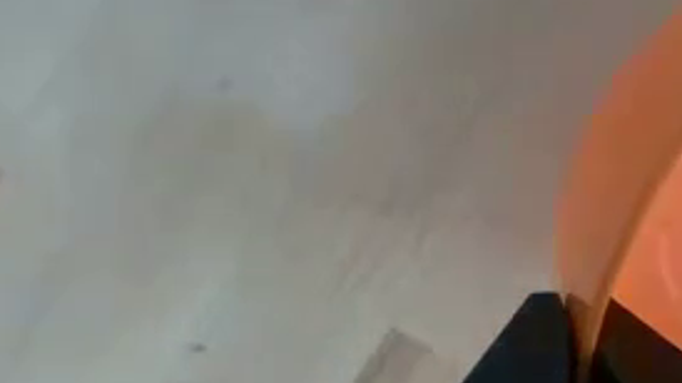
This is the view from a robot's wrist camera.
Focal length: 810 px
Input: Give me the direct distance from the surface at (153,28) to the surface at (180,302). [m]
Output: About 0.059 meters apart.
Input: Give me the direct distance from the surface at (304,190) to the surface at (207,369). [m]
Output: About 0.047 meters apart.
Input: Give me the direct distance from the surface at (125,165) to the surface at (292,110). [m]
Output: About 0.037 meters apart.
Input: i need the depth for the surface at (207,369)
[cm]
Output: I'd say 19.2 centimeters.
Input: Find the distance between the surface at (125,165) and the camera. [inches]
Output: Approximately 7.3 inches.
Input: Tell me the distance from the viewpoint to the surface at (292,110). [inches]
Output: The camera is 7.1 inches from the surface at (292,110).
